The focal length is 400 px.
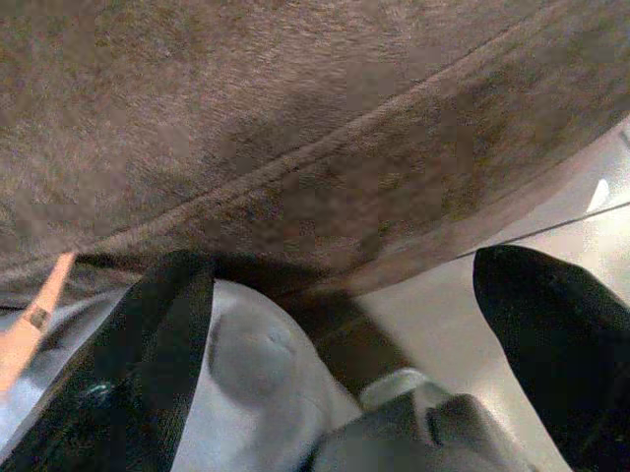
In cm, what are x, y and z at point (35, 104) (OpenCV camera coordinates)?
(-7.3, -3.3, 10.2)

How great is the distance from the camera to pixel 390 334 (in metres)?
0.412

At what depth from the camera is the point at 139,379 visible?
0.196 feet

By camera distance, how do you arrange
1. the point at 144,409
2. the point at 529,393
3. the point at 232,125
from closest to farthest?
the point at 144,409
the point at 529,393
the point at 232,125

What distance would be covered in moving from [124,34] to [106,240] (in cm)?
5.9

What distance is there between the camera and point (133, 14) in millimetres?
95

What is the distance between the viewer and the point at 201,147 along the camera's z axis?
10.5cm

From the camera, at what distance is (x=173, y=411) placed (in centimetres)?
7.1

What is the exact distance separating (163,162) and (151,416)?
0.215 feet

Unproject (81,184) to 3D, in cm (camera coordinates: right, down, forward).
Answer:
(-6.4, -1.3, 10.7)

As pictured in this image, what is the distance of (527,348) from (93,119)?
0.116 meters

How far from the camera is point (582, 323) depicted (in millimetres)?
67

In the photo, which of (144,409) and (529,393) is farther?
(529,393)

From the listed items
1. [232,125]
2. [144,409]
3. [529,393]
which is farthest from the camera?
[232,125]

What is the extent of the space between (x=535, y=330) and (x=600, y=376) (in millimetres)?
17

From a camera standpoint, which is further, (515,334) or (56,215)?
(56,215)

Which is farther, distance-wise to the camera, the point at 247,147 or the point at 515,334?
the point at 247,147

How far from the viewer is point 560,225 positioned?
408 mm

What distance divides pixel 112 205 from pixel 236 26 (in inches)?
2.34

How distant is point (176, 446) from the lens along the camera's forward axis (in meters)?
0.072

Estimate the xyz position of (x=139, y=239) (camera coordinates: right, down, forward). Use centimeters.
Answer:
(-5.4, 0.2, 12.1)

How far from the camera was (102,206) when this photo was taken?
112 millimetres

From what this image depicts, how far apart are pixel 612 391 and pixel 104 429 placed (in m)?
0.077
